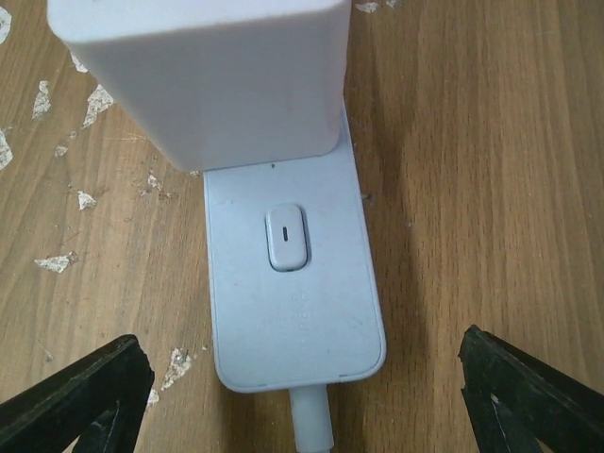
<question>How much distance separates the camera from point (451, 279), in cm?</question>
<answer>12.1 cm</answer>
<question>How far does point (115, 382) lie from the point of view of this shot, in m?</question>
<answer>0.083 m</answer>
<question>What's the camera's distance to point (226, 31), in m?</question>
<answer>0.061 m</answer>
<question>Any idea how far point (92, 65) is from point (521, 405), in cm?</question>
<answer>10.1 cm</answer>
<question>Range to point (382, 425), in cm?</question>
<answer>11.1 cm</answer>
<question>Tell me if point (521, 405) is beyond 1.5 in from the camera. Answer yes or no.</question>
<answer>yes</answer>
